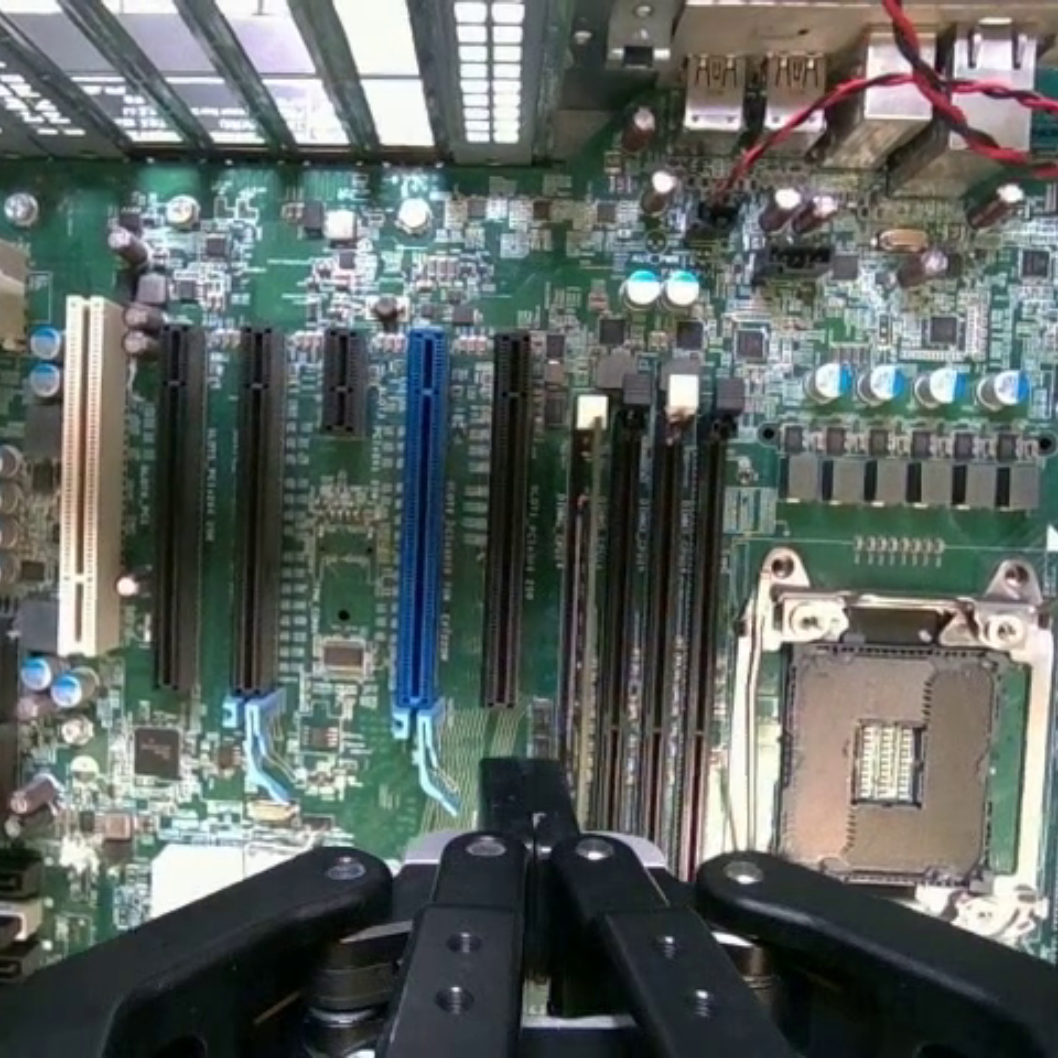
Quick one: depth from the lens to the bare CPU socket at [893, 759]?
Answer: 0.211 m
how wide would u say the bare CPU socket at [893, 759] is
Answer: 0.049 m
